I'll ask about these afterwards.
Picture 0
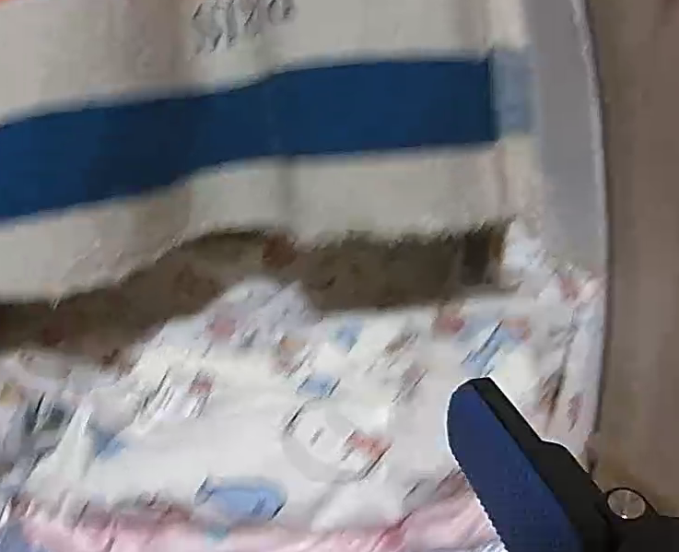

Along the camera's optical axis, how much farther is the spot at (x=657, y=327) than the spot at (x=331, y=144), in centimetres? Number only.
6.5

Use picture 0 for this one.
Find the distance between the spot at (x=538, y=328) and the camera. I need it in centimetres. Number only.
45.7

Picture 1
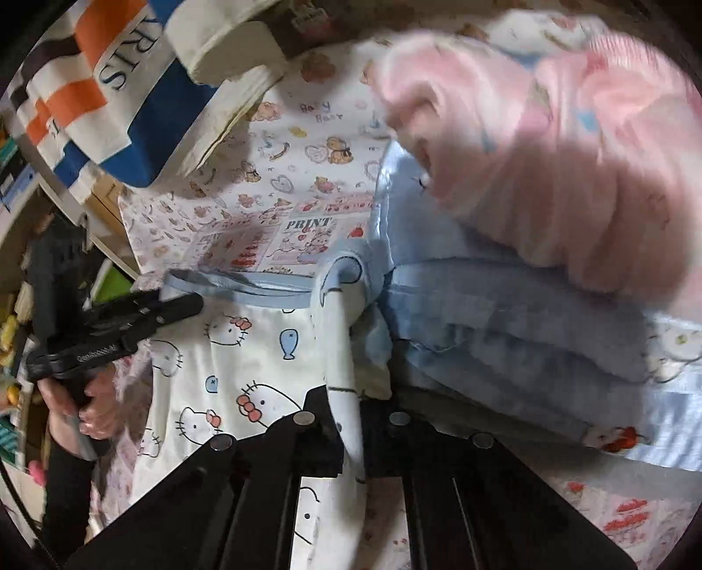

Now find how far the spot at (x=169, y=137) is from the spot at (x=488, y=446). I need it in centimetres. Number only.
33.4

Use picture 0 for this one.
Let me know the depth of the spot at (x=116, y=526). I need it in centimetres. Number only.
21.6

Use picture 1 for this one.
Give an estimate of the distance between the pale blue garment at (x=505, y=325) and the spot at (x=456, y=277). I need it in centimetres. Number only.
1.9

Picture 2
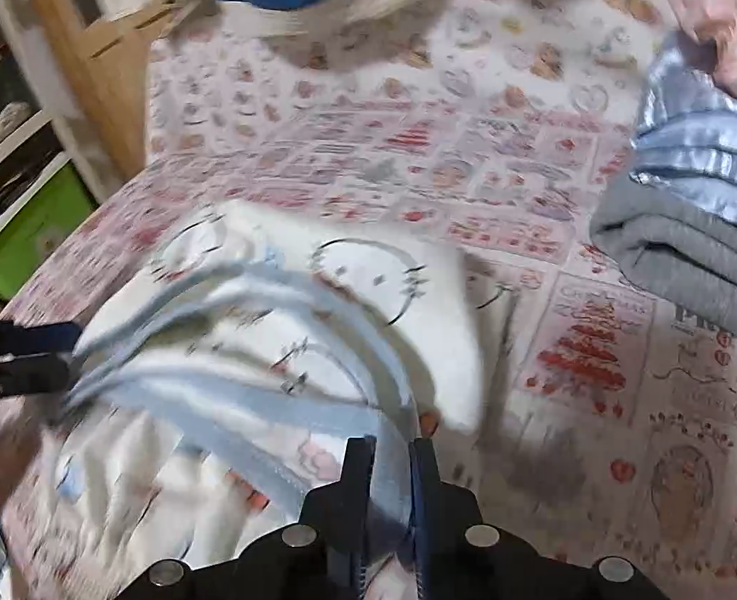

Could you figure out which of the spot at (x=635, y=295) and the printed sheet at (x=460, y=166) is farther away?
printed sheet at (x=460, y=166)

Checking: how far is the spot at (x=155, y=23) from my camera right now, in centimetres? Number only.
75.3

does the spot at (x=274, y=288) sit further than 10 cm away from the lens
yes

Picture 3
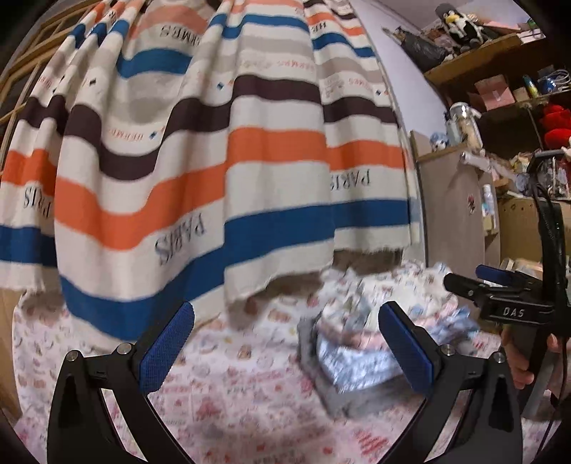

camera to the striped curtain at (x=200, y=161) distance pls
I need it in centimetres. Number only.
33.8

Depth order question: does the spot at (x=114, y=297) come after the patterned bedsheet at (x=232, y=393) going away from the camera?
no

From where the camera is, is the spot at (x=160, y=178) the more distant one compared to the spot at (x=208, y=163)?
no

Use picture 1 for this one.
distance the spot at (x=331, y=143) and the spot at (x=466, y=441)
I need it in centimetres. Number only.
26.7

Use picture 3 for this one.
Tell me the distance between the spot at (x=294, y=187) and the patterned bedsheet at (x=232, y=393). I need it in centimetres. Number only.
36.4

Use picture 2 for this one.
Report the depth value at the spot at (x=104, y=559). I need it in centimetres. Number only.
13.6

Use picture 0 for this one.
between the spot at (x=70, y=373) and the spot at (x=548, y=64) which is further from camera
spot at (x=548, y=64)

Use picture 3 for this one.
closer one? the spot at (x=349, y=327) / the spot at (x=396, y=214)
spot at (x=349, y=327)

